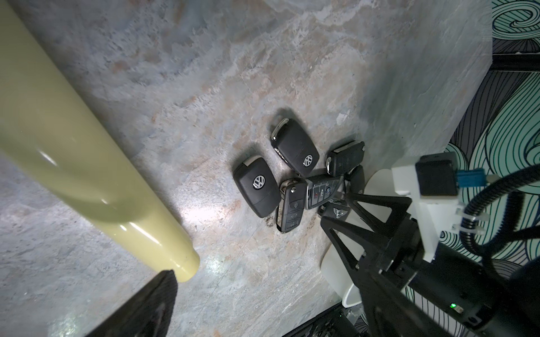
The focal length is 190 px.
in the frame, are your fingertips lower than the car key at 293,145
Yes
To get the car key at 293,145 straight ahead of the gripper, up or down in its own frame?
Up
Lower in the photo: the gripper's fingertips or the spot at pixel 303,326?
The spot at pixel 303,326
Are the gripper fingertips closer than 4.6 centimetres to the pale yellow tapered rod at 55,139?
No
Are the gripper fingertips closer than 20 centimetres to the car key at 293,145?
Yes
